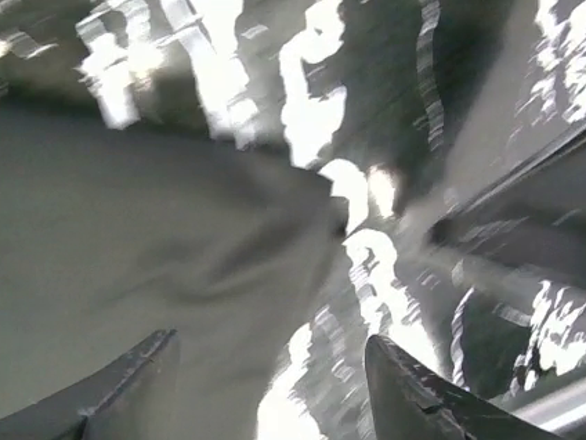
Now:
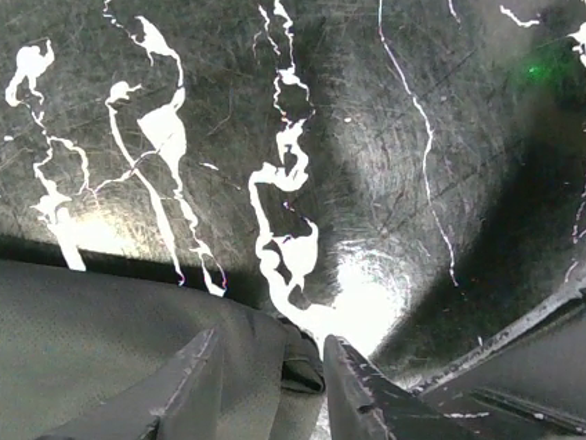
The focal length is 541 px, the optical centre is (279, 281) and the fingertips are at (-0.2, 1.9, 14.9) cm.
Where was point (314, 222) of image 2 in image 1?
[343, 84]
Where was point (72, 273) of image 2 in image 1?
[124, 134]
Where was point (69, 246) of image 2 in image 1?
[114, 107]
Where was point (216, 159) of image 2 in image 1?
[263, 23]
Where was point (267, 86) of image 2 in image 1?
out of view
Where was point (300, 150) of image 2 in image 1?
[338, 18]
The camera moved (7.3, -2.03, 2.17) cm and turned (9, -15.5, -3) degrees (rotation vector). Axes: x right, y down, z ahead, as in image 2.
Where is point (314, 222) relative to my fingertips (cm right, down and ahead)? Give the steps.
Same point in image 1: (343, 84)
Lens distortion: small
With the camera's turn undone = (343, 84) rotated by (-9, 15.5, 3) degrees = (503, 173)
Disparity in x = 503 - 314 = 189 px
Pixels from centre = 503 - 279 = 224 px
Depth = (focal length * move right - pixels from centre * move ahead) / disparity = (541 * 7.3 - 224 * 2.17) / 189 = (3949.3 - 486.08) / 189 = 3463.22 / 189 = 18.3 cm
Right of the camera = (x - centre x) * depth / focal length = (314 - 279) * 18.3 / 541 = 1.2 cm
Down from the camera = (y - centre y) * depth / focal length = (222 - 281) * 18.3 / 541 = -2.0 cm
Offset = (right, down, depth) - fingertips = (1.2, -2.0, 18.3) - (-0.2, 1.9, 14.9) = (1.4, -3.9, 3.4) cm
Would the fingertips close on that exact spot? no
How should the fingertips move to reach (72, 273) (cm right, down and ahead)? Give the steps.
Same point in image 1: (124, 134)
Lens distortion: small
With the camera's turn undone = (124, 134) rotated by (-9, 15.5, 3) degrees = (282, 223)
Disparity in x = 282 - 72 = 210 px
Pixels from centre = 282 - 279 = 3 px
Depth = (focal length * move right - pixels from centre * move ahead) / disparity = (541 * 7.3 - 3 * 2.17) / 210 = (3949.3 - 6.51) / 210 = 3942.79 / 210 = 18.8 cm
Right of the camera = (x - centre x) * depth / focal length = (72 - 279) * 18.8 / 541 = -7.2 cm
Down from the camera = (y - centre y) * depth / focal length = (273 - 281) * 18.8 / 541 = -0.3 cm
Offset = (right, down, depth) - fingertips = (-7.2, -0.3, 18.8) - (-0.2, 1.9, 14.9) = (-7.0, -2.2, 3.9) cm
Would the fingertips close on that exact spot? no
